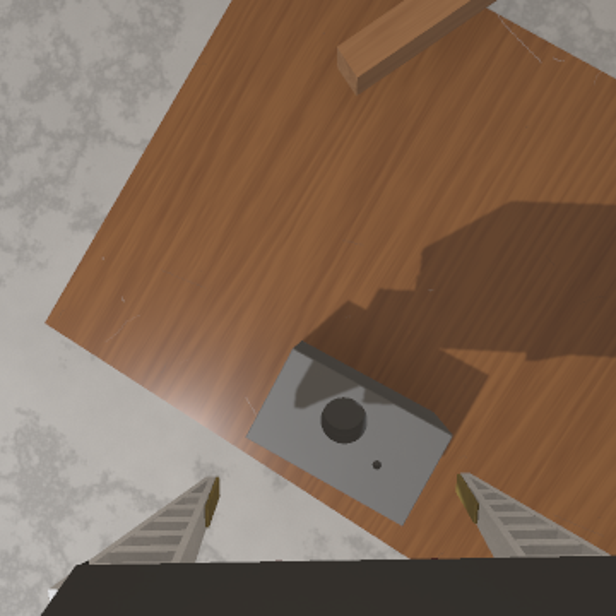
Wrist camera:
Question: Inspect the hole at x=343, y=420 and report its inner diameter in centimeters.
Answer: 2cm.

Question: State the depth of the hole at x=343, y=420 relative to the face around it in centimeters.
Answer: 2cm.

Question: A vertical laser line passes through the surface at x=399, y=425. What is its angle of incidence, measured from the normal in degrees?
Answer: 0°.

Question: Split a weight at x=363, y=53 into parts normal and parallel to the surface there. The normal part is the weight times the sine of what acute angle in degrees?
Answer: 90°.

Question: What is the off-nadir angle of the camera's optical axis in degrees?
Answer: 5°.

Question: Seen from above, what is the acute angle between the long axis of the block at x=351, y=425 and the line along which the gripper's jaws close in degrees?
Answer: 29°.

